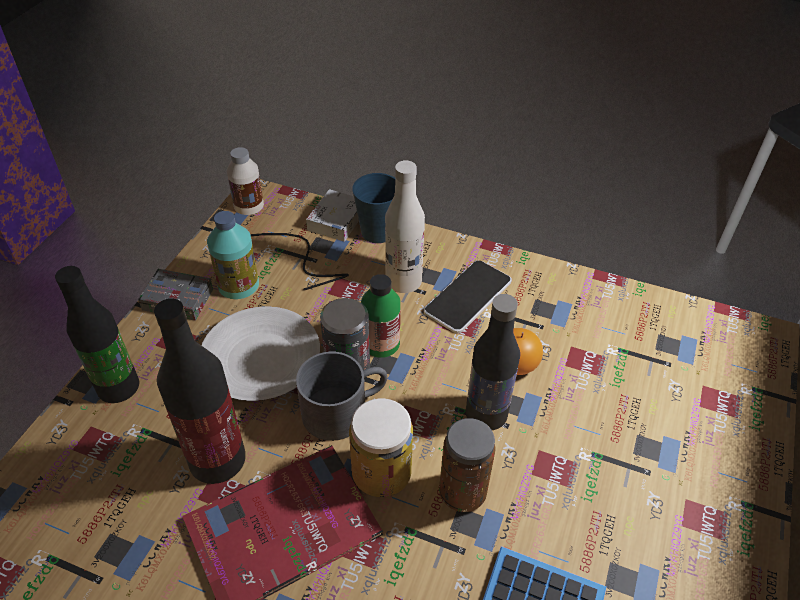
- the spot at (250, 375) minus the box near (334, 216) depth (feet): -0.7
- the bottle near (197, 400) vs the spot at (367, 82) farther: spot at (367, 82)
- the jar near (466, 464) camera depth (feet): 2.9
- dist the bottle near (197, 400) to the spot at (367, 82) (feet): 7.3
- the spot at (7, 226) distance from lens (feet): 6.9
